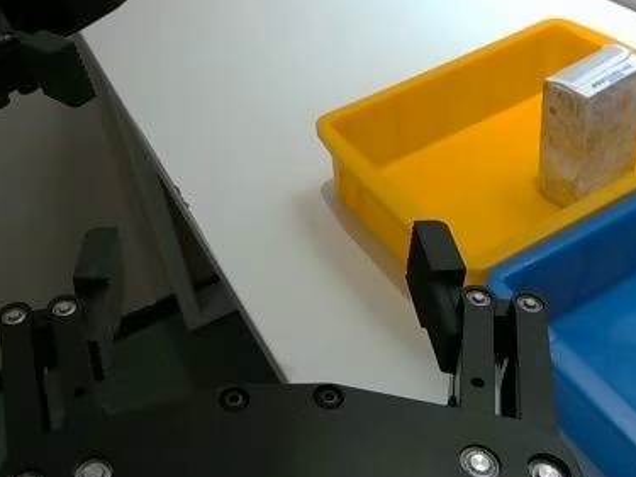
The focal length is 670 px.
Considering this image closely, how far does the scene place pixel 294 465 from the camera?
0.115 metres

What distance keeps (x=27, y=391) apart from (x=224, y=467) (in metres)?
0.049

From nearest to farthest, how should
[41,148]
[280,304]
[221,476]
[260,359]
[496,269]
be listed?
[221,476] → [496,269] → [280,304] → [41,148] → [260,359]

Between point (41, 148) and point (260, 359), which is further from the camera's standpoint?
point (260, 359)

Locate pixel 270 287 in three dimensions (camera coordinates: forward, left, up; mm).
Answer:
(516, 37, -37)

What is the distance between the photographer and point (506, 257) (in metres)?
0.411

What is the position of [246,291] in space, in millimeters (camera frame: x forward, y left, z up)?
(517, 55, -40)

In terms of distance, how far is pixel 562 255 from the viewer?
41.8 cm

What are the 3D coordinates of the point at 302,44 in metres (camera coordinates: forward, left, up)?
(0.745, 0.017, 0.220)

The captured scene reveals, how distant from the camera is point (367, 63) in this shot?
2.321 ft

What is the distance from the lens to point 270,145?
0.631m

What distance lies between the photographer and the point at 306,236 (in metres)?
0.546

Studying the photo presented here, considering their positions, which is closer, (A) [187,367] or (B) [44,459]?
(B) [44,459]

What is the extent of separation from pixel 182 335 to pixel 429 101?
850 millimetres

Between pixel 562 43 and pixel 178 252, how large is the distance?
77.6 centimetres

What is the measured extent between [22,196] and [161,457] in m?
0.971

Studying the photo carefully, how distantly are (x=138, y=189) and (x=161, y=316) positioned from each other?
1.052 ft

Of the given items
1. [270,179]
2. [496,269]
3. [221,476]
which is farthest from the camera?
[270,179]

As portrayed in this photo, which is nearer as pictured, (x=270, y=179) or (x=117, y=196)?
(x=270, y=179)

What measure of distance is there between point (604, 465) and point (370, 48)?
48.5 centimetres

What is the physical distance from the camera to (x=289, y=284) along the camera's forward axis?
1.693 feet

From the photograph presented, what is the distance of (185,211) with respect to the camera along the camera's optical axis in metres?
0.589

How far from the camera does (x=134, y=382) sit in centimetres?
122.9
